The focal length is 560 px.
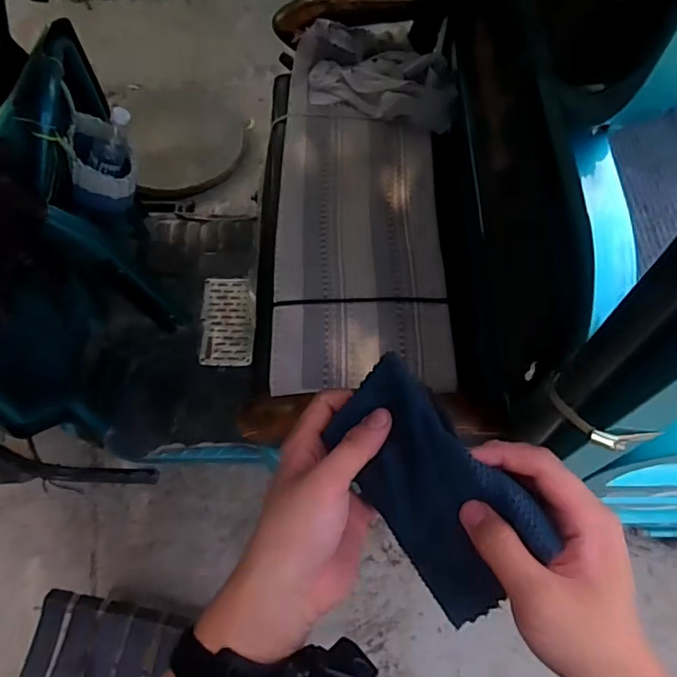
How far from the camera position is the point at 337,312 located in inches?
33.34

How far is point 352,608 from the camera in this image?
127.9cm

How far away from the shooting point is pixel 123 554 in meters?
1.309

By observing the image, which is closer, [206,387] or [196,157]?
[206,387]

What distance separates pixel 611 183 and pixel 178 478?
1217 millimetres

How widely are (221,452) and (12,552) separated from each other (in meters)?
0.538

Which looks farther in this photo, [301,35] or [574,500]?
[301,35]

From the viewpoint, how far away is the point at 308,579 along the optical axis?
316 millimetres

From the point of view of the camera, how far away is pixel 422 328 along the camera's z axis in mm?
834

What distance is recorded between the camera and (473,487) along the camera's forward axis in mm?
306

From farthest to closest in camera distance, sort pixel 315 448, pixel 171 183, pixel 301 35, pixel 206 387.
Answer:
pixel 171 183 → pixel 206 387 → pixel 301 35 → pixel 315 448

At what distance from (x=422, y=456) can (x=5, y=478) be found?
1026 millimetres

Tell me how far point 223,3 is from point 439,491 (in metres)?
2.368

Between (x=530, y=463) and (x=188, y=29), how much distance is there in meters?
2.295

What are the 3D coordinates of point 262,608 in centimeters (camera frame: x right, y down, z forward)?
(-4.2, 14.8, 30.6)

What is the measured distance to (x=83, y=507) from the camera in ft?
4.168

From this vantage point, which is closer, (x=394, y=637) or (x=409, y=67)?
(x=409, y=67)

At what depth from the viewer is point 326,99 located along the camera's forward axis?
1.024m

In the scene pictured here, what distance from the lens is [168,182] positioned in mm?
1719

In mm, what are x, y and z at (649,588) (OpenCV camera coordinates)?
(722, 579, 1294)

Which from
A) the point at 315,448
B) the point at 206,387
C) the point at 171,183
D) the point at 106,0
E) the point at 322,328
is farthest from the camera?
the point at 106,0

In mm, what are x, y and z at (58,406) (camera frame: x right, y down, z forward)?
(-486, 117, 967)

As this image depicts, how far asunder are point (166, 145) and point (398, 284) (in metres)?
1.276
